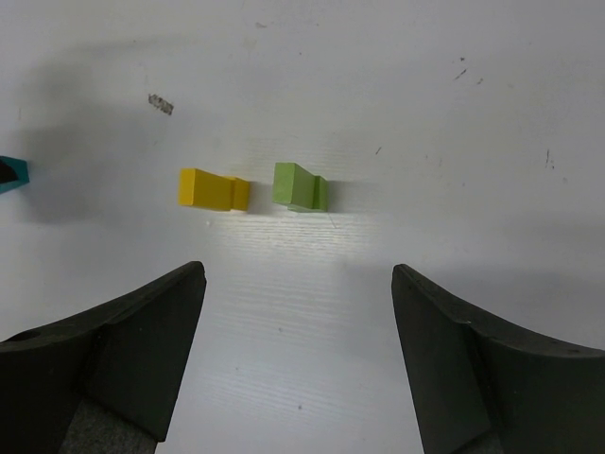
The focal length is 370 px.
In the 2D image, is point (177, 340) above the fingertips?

No

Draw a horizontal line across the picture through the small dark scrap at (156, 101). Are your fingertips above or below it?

Below

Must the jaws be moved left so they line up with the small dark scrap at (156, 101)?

Yes

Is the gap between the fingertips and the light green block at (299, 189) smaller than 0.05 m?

No

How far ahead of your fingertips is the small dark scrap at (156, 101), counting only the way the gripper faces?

22.4 cm

